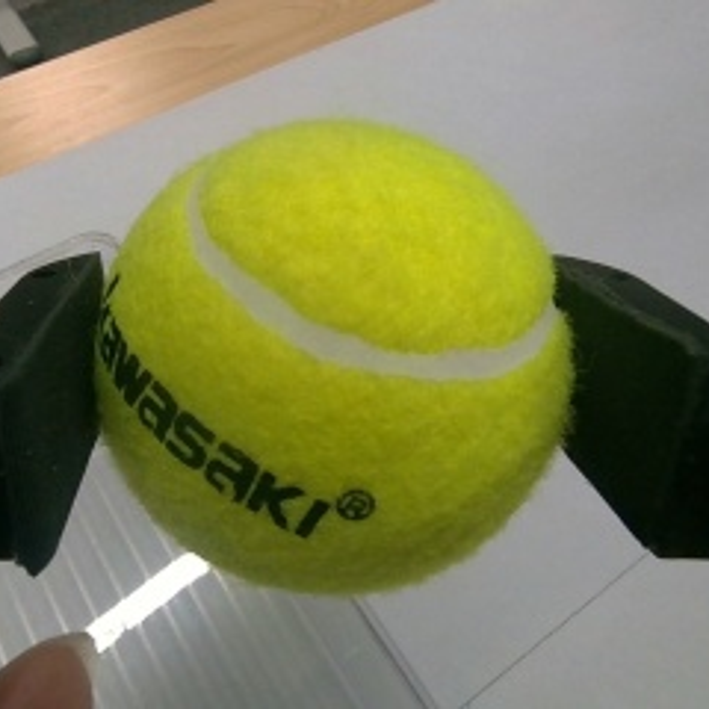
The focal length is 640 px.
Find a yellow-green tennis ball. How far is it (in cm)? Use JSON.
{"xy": [335, 358], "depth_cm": 7.9}
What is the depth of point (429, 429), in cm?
7.9
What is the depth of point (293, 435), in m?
0.079
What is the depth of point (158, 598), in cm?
21.5
